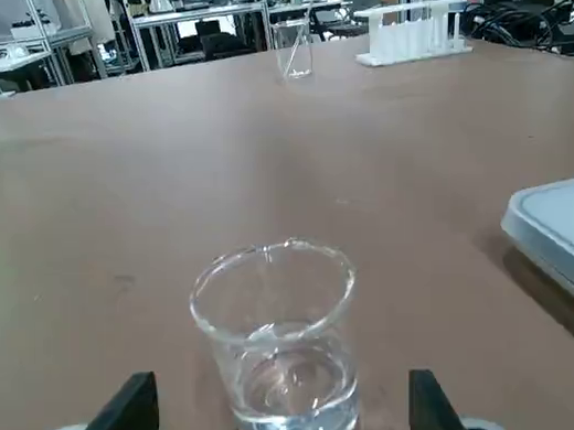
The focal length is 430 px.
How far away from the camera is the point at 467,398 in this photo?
177mm

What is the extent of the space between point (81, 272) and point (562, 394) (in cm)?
30.2

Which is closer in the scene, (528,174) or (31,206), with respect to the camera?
(528,174)

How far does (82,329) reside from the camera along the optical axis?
258 millimetres

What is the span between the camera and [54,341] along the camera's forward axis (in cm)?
25.2

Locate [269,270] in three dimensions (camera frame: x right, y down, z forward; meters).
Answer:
(-0.007, 0.024, 0.182)

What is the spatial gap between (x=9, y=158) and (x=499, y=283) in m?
0.644

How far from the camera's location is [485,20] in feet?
3.106

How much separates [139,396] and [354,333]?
123 millimetres

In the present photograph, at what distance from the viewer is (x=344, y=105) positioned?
61.9 cm

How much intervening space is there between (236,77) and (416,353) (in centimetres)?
83.6

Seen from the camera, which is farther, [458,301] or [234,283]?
[458,301]

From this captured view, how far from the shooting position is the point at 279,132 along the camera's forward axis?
54.8 cm

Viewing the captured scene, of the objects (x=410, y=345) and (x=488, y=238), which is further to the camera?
(x=488, y=238)

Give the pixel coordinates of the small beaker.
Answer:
(276,350)

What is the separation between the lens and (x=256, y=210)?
0.364 meters

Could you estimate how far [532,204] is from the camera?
0.233 m

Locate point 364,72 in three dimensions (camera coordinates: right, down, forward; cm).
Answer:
(15.0, -27.4, 81.6)
